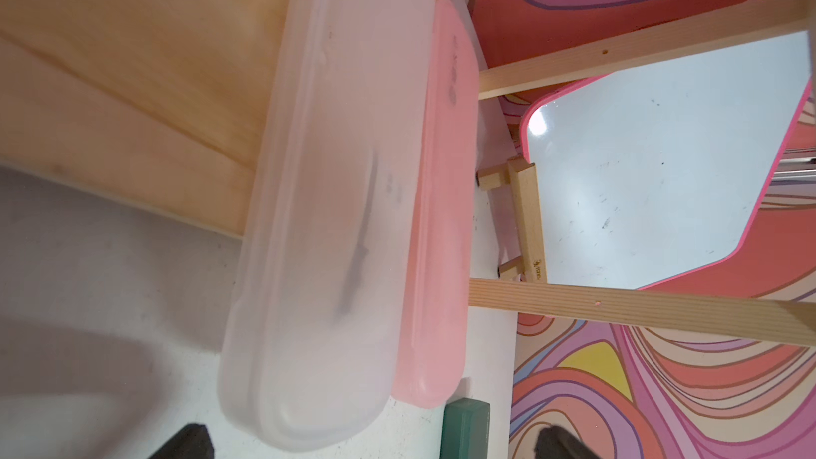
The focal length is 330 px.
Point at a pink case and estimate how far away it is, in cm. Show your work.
Position in the image: (430, 369)
Edges: (425, 407), (467, 33)
Size in pixels = sqrt((467 - 425)**2 + (407 - 33)**2) = 376 px
True size ~ 21.2 cm
Depth = focal length * true size / size in pixels = 330 * 21.2 / 376 = 18.6 cm
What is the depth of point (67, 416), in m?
0.09
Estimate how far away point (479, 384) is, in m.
0.41
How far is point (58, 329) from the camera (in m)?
0.08
